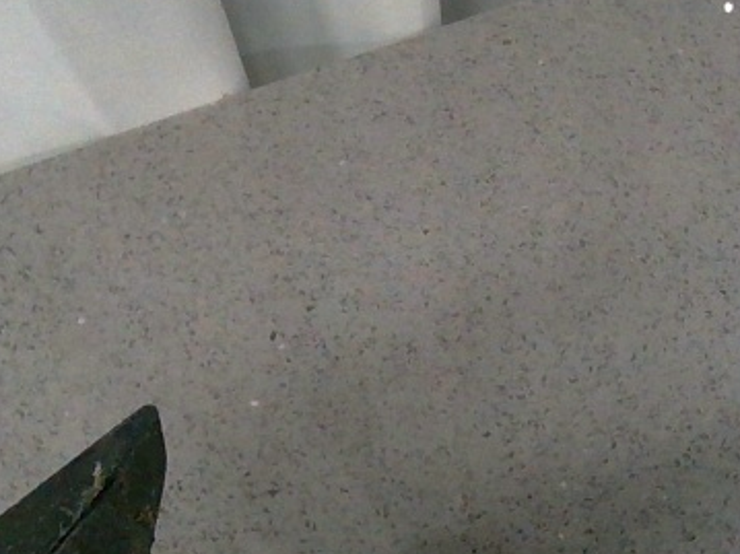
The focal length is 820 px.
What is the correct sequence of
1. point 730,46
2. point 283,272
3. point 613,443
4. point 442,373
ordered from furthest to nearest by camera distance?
point 730,46 → point 283,272 → point 442,373 → point 613,443

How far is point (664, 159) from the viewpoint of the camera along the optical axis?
364 millimetres

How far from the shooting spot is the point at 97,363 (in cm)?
35.0

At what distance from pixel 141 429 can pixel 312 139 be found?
30.8 cm

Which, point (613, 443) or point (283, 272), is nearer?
point (613, 443)

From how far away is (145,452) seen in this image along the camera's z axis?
96 mm

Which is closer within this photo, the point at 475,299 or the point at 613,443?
the point at 613,443

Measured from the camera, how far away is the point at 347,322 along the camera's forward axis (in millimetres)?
346

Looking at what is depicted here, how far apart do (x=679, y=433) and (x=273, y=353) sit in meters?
0.164

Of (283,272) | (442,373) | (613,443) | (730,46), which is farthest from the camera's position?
(730,46)

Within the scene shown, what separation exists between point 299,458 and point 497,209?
0.137m

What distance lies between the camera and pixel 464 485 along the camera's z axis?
310 millimetres

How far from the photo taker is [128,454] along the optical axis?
0.298 feet

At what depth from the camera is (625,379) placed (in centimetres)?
32.1

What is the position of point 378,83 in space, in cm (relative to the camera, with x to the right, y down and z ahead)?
(0.4, -9.6, 40.3)

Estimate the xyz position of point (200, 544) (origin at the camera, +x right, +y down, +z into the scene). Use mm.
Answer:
(-62, 99, 311)

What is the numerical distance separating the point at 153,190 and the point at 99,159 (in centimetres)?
3.4

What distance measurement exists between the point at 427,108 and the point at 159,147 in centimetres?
13.0

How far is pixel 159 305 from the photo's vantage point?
14.17 inches

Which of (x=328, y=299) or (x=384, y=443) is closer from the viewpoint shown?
(x=384, y=443)

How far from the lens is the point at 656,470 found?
304 millimetres

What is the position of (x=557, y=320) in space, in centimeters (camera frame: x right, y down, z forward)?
(7.7, 1.8, 33.5)

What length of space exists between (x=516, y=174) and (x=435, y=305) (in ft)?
0.246
